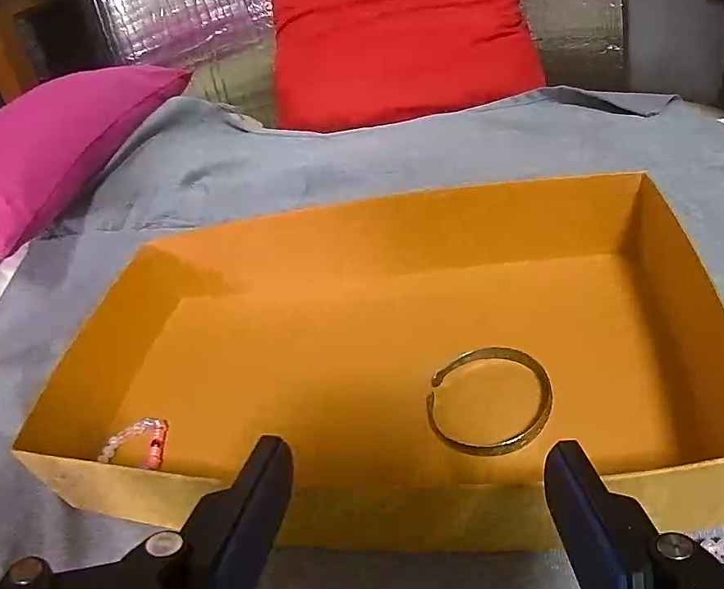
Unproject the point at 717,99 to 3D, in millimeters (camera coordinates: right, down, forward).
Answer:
(705, -408, 781)

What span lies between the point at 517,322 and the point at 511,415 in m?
0.069

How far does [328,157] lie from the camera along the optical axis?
54.7cm

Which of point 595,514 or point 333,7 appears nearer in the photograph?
point 595,514

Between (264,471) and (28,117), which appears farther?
(28,117)

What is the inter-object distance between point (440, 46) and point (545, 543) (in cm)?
65.6

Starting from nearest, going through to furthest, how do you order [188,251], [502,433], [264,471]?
[264,471] → [502,433] → [188,251]

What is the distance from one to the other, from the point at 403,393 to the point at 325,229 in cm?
12.7

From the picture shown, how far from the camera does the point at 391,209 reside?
1.036ft

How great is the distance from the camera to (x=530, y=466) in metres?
0.209

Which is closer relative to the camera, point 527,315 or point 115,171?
point 527,315

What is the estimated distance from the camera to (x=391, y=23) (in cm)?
67.0

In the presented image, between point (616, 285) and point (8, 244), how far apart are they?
1.723 ft

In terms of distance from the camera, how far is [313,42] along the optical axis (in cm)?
71.2

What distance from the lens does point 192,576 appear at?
7.1 cm

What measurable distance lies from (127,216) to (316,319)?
330 millimetres

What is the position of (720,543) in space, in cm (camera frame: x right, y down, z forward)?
(15.0, 10.6, 15.5)

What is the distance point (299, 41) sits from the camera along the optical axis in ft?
2.372

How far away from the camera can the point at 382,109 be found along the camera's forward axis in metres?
0.664

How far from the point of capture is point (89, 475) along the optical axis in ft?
0.701

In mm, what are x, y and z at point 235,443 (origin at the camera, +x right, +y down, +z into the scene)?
(-73, 83, 271)

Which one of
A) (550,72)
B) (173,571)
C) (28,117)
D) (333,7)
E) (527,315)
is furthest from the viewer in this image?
(550,72)

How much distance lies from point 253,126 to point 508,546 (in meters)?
0.618
